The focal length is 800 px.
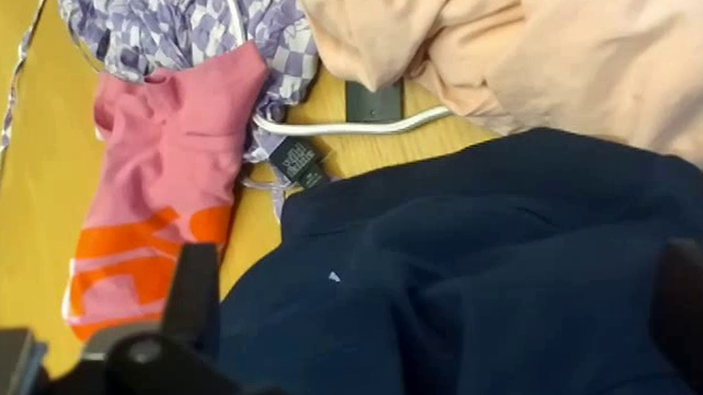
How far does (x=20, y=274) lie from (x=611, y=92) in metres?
0.537

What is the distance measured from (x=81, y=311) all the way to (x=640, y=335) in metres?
0.384

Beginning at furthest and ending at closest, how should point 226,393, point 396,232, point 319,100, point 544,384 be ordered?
point 319,100
point 396,232
point 544,384
point 226,393

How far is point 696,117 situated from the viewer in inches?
13.30

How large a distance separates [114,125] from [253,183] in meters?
0.109

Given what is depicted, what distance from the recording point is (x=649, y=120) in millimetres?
341

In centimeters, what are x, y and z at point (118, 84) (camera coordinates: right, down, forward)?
(-16.3, -7.9, 55.2)

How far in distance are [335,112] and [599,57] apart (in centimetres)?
17.1

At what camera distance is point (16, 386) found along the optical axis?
10.1 centimetres

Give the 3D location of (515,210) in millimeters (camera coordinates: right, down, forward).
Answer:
(56, 4, 281)

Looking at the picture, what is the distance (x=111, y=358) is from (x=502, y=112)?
30.4 centimetres

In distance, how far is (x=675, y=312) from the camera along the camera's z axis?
16.2 cm

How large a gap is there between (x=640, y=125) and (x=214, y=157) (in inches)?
10.04

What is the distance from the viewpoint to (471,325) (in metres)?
0.235

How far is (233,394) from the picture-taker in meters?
0.106

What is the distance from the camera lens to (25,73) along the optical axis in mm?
669

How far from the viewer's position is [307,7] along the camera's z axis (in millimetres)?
430

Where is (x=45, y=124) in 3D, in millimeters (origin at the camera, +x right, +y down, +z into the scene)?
(-256, -62, 656)

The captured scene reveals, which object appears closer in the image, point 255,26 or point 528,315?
point 528,315

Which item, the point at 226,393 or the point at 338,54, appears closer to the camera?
the point at 226,393

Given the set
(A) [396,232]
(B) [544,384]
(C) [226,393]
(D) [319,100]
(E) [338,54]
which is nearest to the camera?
(C) [226,393]

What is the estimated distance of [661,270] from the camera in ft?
0.549

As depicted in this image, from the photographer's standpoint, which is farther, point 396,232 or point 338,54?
point 338,54
